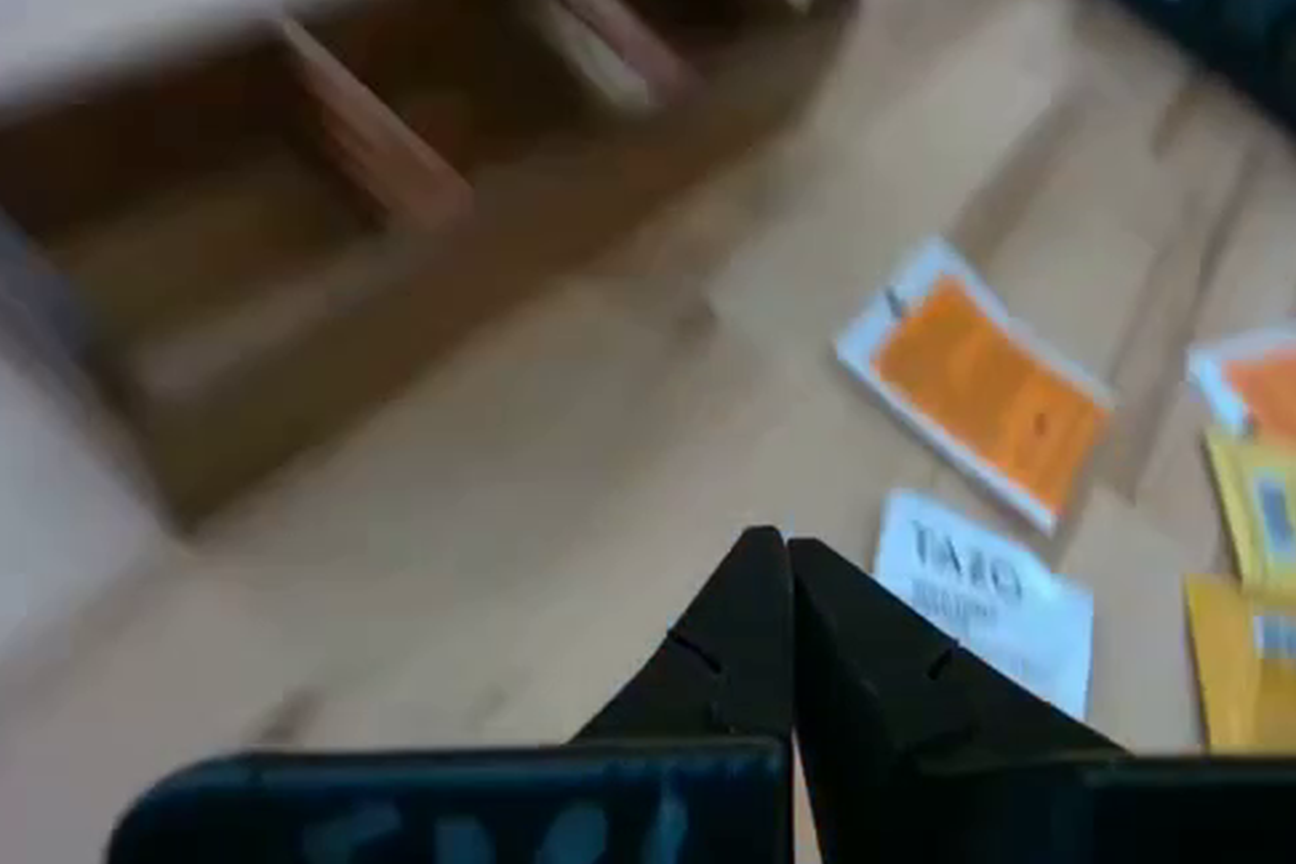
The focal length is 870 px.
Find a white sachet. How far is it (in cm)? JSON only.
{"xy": [985, 593], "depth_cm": 23.8}
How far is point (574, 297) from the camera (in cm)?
24.2
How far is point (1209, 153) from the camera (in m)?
0.395
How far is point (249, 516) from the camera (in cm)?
18.6
